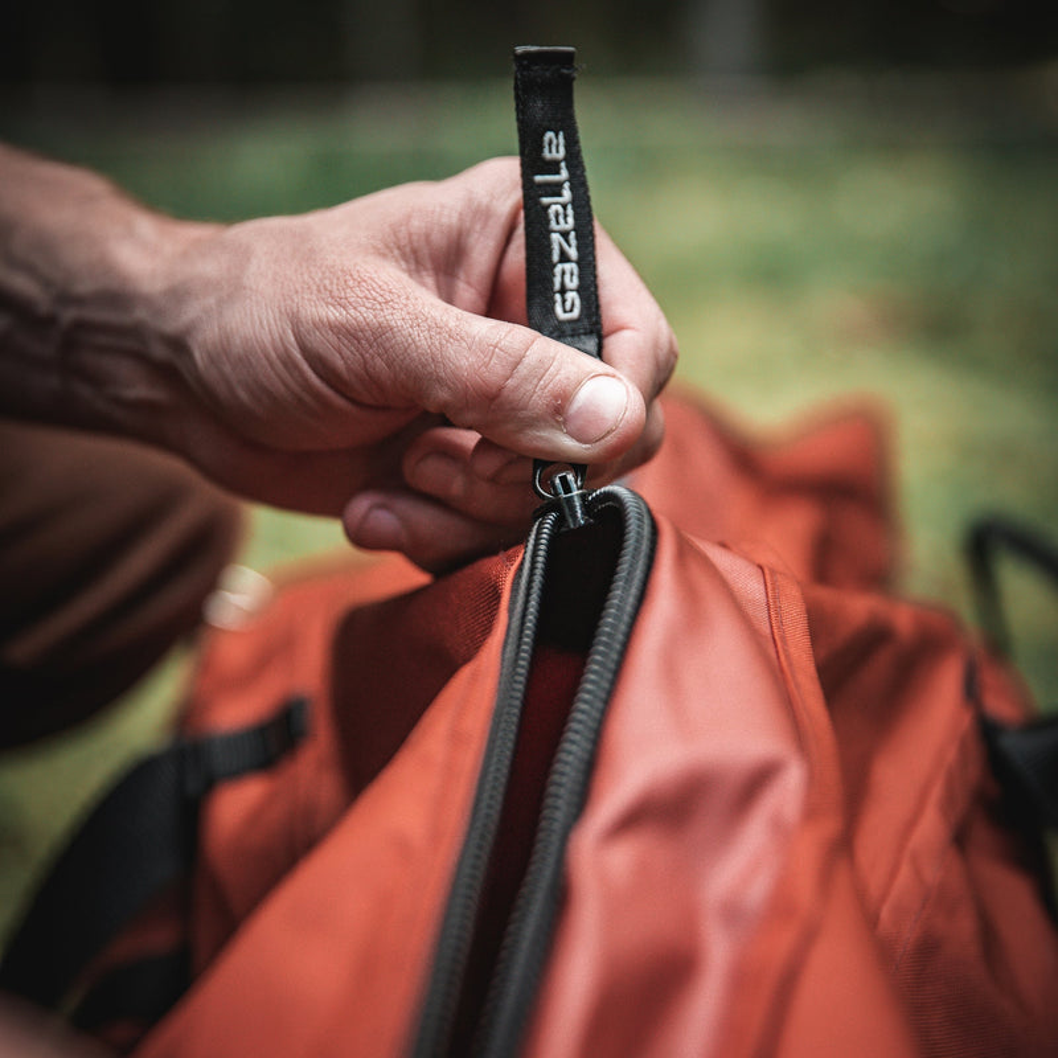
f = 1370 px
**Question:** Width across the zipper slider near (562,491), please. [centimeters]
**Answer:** about 1.2 centimeters

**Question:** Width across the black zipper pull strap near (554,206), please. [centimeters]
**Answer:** about 1.5 centimeters

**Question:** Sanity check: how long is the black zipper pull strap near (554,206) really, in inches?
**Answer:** about 4.2 inches

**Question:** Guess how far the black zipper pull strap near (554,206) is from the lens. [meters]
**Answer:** about 0.332 meters

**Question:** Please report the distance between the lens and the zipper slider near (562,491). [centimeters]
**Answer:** about 32.8 centimeters

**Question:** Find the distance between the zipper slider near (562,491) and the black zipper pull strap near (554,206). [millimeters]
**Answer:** about 69 millimeters

